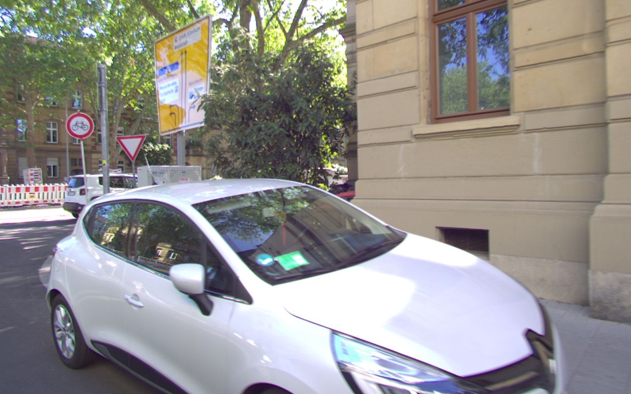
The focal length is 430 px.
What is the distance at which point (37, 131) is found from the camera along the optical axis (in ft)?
138

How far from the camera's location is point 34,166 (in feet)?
113

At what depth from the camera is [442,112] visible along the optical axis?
553cm

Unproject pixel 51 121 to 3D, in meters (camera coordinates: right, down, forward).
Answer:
(-27.14, -7.57, 43.00)

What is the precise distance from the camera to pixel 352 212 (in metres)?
3.16

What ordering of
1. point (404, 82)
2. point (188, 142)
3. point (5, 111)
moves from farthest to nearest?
point (188, 142) > point (5, 111) > point (404, 82)

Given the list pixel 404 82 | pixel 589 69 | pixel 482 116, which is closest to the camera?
pixel 589 69

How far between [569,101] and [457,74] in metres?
1.45

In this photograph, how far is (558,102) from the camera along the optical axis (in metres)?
4.48

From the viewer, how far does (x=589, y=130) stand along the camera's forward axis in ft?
14.1

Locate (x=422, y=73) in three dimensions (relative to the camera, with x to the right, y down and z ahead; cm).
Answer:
(137, -154, 548)

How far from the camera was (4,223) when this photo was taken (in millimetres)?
15343

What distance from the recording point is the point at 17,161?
133ft

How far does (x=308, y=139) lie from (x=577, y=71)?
422cm

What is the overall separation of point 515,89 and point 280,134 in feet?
11.1

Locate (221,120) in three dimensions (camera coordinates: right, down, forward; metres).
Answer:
(-1.65, -1.31, 7.43)

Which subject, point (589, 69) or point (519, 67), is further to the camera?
point (519, 67)

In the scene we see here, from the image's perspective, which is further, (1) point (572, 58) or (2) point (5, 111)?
(2) point (5, 111)

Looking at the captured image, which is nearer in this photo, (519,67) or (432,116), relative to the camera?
(519,67)

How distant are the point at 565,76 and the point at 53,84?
32.5 meters

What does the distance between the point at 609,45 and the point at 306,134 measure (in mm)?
4865

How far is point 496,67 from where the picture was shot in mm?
5227

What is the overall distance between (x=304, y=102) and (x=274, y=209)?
427 centimetres
